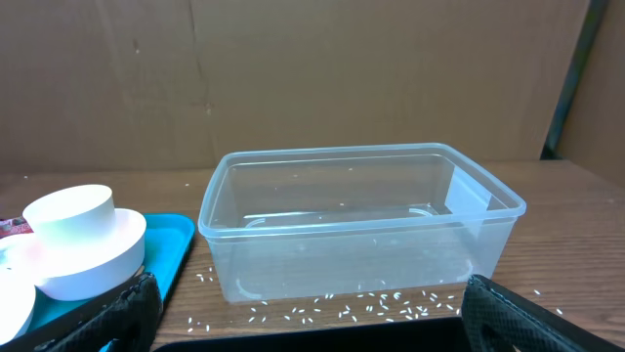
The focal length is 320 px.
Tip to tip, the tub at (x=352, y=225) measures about 30.4 centimeters.
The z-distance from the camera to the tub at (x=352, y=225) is 28.5 centimeters.
